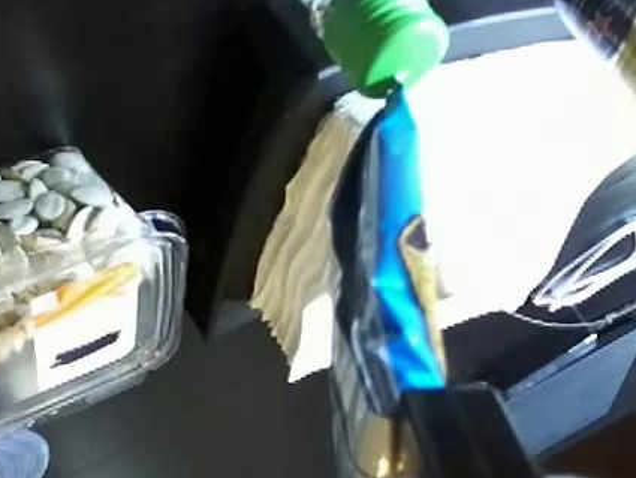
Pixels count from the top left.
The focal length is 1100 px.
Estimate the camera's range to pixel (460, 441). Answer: 14.8 centimeters
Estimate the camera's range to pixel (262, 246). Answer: 61.6 centimeters
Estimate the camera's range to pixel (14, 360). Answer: 51.5 centimeters
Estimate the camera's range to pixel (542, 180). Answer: 59.6 centimeters
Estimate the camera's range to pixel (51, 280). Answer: 48.1 centimeters
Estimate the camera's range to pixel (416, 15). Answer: 26.4 centimeters
